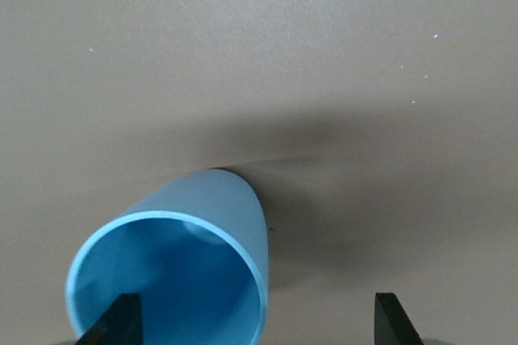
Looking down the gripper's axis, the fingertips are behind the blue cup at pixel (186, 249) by 77 mm.
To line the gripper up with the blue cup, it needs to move 49 mm to the left.
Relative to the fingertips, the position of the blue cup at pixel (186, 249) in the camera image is higher.
